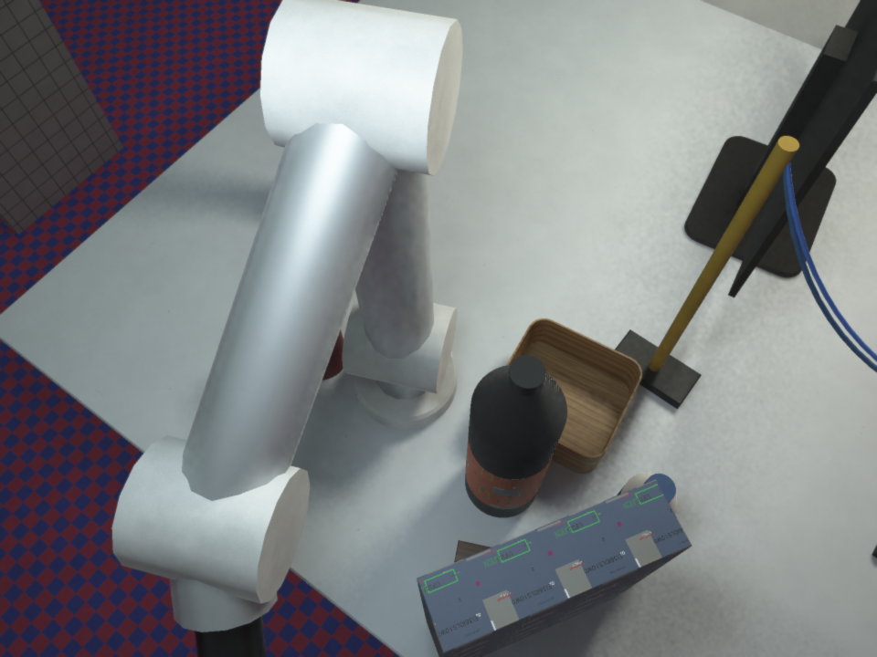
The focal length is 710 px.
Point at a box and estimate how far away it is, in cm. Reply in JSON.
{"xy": [550, 573], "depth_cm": 51.9}
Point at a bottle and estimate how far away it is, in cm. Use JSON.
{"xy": [512, 435], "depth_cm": 61.1}
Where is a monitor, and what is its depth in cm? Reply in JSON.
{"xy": [818, 139], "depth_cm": 69.9}
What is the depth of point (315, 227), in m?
0.453
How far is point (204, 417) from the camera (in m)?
0.490
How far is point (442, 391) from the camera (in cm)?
86.6
